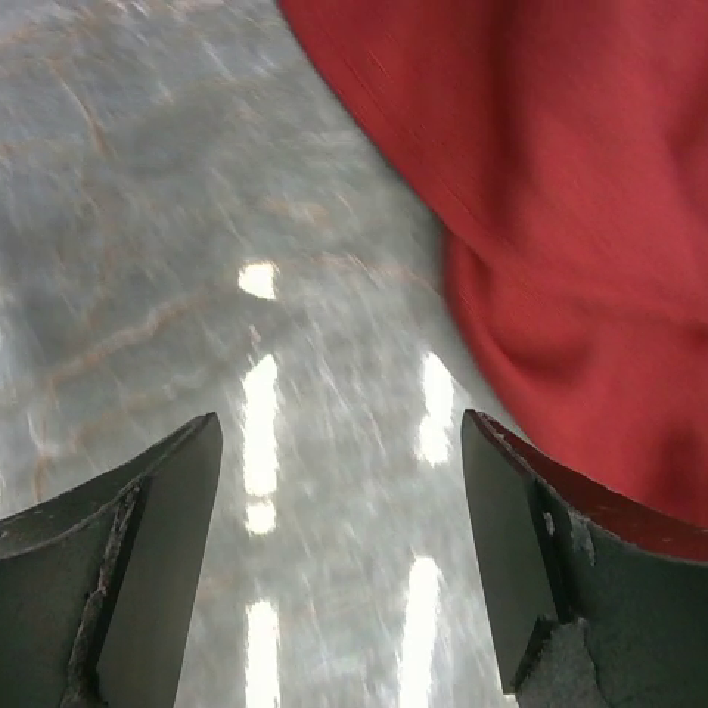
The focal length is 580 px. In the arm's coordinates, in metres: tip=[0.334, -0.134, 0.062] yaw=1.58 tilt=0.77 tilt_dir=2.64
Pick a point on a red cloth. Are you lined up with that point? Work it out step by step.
Red cloth: pixel (598, 146)
Where the gripper would land, going straight down: (275, 379)
Error right in the image ≈ 0.123 m
Error up in the image ≈ 0.079 m
Image right, in the arm's axes = (cos(yaw), sin(yaw)) = (cos(1.58), sin(1.58)) = (-0.009, 1.000)
Image up, in the arm's axes = (-sin(yaw), cos(yaw)) = (-1.000, -0.009)
Move = error right · image right + error up · image up = 0.123 · (-0.009, 1.000) + 0.079 · (-1.000, -0.009) = (-0.080, 0.122) m
New position = tip + move = (0.334, -0.134) + (-0.080, 0.122) = (0.254, -0.012) m
Length of the move = √((-0.080)² + 0.122²) = 0.146 m
Lined up (within 0.02 m)? 0.146 ≥ 0.02, so no
